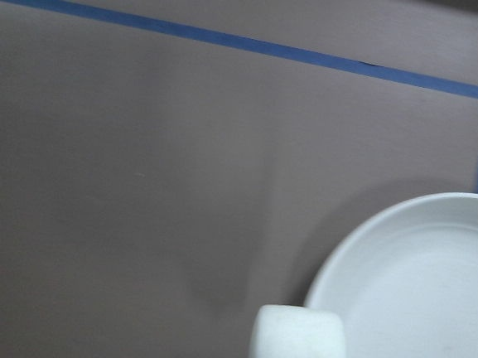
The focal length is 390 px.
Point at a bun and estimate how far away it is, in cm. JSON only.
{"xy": [299, 353], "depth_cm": 13.7}
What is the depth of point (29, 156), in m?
0.270
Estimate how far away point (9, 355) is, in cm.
25.2
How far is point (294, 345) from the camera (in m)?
0.139
